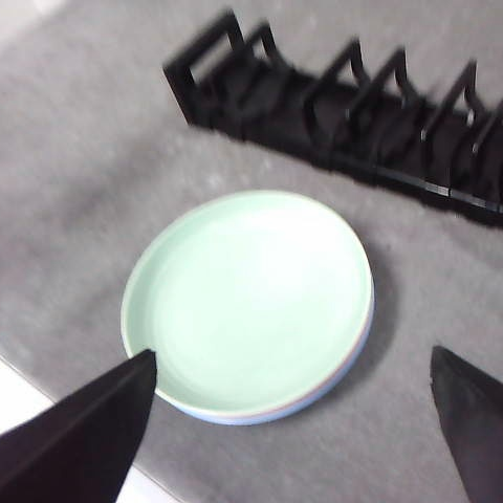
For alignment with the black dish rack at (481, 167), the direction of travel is right.
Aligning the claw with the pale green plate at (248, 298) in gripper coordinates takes 3.9 centimeters left and 11.5 centimeters down.
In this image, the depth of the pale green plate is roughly 41.0 centimeters.
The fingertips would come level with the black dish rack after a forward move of 27.8 centimeters.
